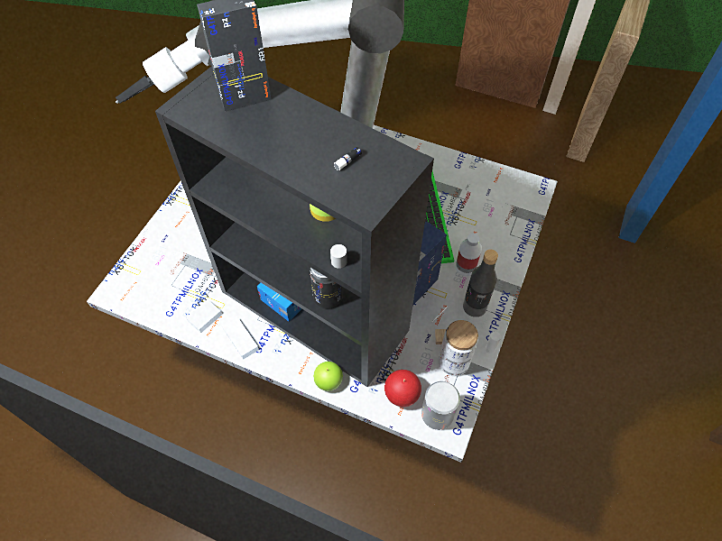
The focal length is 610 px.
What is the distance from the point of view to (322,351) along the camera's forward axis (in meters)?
1.460

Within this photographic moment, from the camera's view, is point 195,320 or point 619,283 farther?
point 619,283

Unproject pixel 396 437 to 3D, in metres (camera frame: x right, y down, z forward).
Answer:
(0.132, 0.619, 2.271)

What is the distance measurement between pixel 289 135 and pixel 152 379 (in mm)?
1666

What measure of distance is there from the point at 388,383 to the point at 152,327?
60.4 centimetres

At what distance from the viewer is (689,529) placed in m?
2.099

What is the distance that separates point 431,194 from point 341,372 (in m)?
0.601

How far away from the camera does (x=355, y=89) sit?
1.310 metres

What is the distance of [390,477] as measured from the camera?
2.193 m

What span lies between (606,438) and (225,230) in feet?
5.427

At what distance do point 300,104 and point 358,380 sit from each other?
66.6 centimetres

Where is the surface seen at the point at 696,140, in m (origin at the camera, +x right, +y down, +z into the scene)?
(1.210, -0.470, 2.218)

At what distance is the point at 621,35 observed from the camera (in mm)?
2437

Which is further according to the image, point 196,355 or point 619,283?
point 619,283

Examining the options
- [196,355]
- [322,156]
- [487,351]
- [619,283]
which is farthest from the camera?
[619,283]

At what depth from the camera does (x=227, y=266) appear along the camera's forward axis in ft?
4.900

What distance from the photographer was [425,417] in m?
1.353

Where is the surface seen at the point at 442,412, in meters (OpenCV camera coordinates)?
(0.170, 0.297, 1.283)

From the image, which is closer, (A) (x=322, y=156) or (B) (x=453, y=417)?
(A) (x=322, y=156)

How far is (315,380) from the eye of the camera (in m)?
1.393

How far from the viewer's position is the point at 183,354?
96.56 inches

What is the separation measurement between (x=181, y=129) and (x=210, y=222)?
32.0 centimetres

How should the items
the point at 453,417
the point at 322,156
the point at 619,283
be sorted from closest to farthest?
1. the point at 322,156
2. the point at 453,417
3. the point at 619,283
